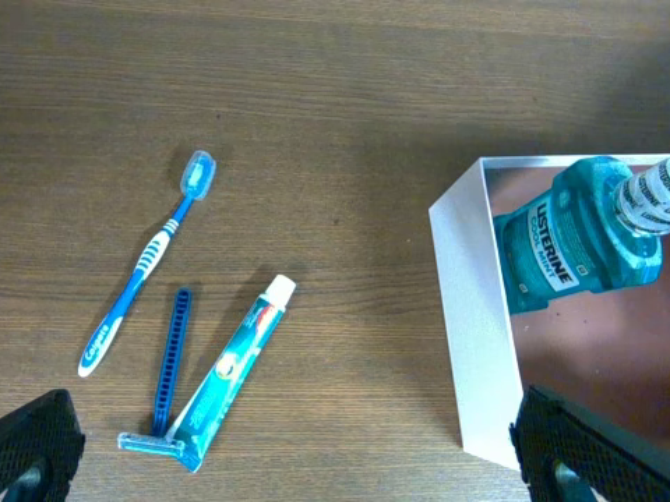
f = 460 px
**If the robot exchanged the positions of the toothpaste tube and the mouthwash bottle @ (577, 239), would the toothpaste tube appear on the right or left of the mouthwash bottle @ (577, 239)?**
right

**Of the mouthwash bottle @ (577, 239) or the toothpaste tube, which one would someone be wrong to call the one on the left in this photo?**
the mouthwash bottle

